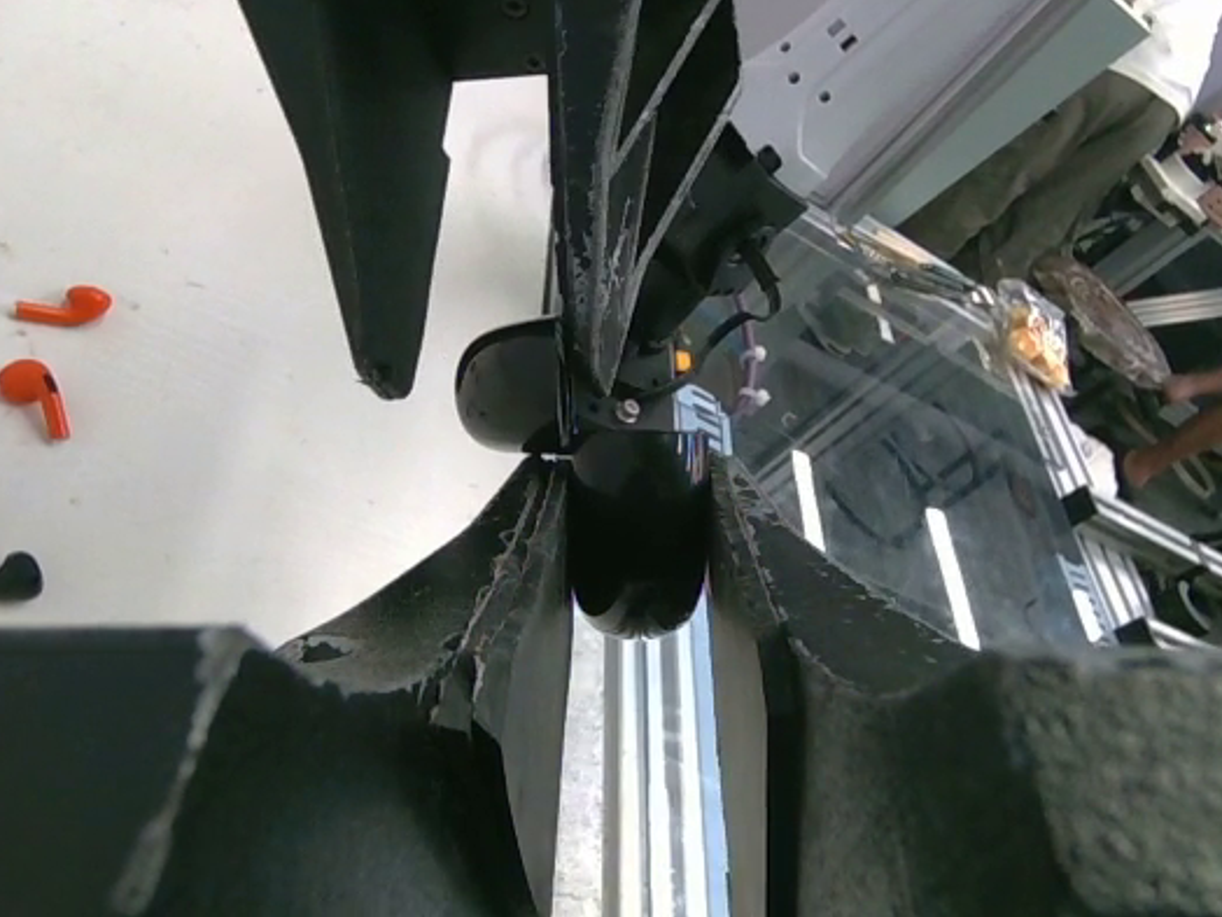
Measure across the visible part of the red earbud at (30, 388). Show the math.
Actual size ≈ 3.0 cm
Endpoints: (7, 365), (68, 426)
Size in the image = √((68 - 7)² + (426 - 365)²) = 86 px
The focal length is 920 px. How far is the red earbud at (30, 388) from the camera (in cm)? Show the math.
Distance = focal length × actual size / size in the image = 920 × 3.0 / 86 = 32.1 cm
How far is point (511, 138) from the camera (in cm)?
62.0
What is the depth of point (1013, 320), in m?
0.933
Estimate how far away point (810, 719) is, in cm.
5.3
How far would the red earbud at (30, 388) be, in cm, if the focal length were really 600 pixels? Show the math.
Distance = focal length × actual size / size in the image = 600 × 3.0 / 86 = 20.9 cm
